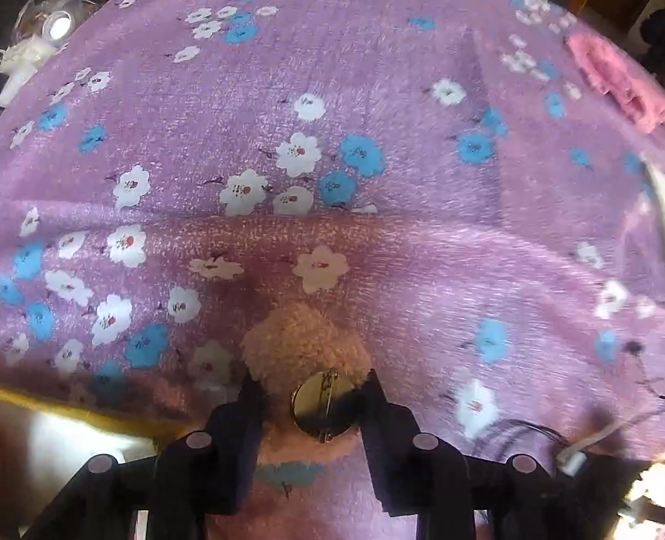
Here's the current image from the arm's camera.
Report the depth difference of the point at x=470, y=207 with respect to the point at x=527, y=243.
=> Roughly 0.8 inches
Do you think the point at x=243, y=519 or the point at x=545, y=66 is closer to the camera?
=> The point at x=243, y=519
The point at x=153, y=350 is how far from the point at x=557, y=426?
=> Roughly 7.6 inches
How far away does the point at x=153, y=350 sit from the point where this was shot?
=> Roughly 4.9 inches
